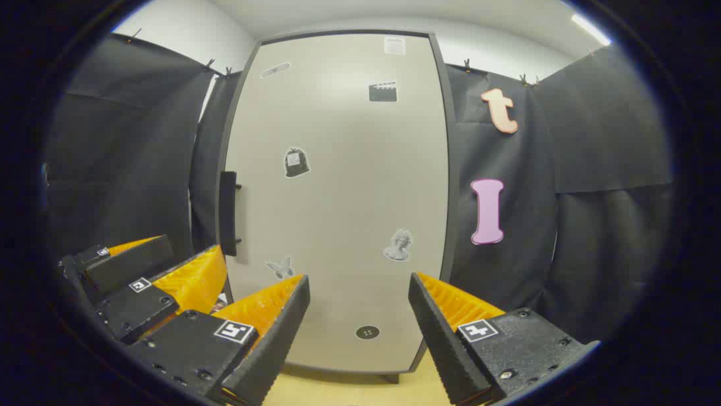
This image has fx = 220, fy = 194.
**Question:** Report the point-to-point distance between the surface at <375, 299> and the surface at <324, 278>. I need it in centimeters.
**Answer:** 8.9 centimeters

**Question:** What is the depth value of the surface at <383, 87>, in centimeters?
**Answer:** 29.4 centimeters

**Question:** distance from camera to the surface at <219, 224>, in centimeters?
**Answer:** 29.5 centimeters

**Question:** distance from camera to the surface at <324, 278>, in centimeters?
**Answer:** 31.0 centimeters

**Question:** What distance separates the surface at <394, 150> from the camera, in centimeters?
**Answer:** 29.4 centimeters

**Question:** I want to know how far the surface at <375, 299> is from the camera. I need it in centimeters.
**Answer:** 30.2 centimeters

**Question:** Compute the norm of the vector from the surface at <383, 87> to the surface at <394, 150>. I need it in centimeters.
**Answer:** 12.5 centimeters

